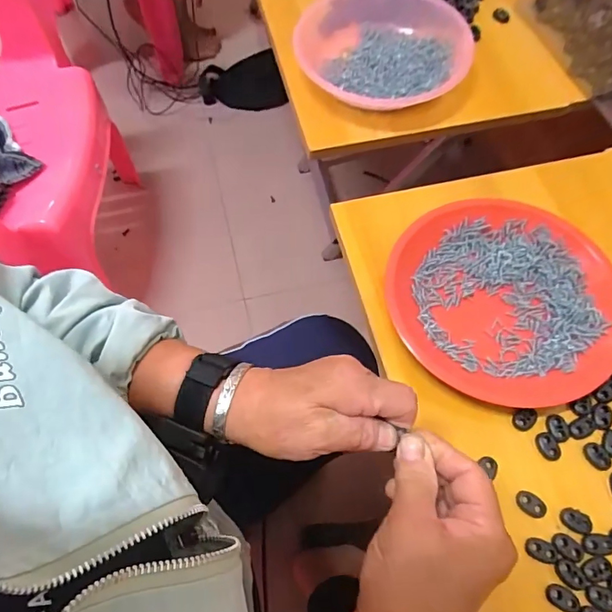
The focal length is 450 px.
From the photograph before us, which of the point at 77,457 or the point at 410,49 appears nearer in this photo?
the point at 77,457

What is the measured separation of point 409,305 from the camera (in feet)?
1.352

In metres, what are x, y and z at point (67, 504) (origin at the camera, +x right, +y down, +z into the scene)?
(-0.097, 0.080, 0.166)

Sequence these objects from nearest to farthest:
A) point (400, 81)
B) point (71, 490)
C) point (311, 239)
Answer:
point (71, 490), point (400, 81), point (311, 239)

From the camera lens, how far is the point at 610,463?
35.9 cm

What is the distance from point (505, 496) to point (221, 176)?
1.104 meters

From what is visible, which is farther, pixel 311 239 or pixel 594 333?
pixel 311 239

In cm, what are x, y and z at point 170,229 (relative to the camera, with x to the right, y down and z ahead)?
(-34.0, -18.6, 110.6)

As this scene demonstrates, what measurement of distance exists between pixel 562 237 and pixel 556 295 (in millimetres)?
57

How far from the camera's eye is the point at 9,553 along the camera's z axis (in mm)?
146

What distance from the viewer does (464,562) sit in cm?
22.1

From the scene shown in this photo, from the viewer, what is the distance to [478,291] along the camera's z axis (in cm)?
42.5

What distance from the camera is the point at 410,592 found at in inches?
8.55

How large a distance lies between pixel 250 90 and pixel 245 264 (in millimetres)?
455

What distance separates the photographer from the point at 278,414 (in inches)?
10.16

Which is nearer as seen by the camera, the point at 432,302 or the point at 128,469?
the point at 128,469

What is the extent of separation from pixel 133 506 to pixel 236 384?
0.115m

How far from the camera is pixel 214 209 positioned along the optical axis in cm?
111.6

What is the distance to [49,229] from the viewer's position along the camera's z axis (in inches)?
26.36

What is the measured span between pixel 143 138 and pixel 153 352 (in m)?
1.082

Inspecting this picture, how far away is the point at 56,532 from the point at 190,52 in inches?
57.96

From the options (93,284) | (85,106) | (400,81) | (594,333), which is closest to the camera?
(93,284)

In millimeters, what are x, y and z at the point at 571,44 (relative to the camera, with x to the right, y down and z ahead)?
(310, -306, 593)
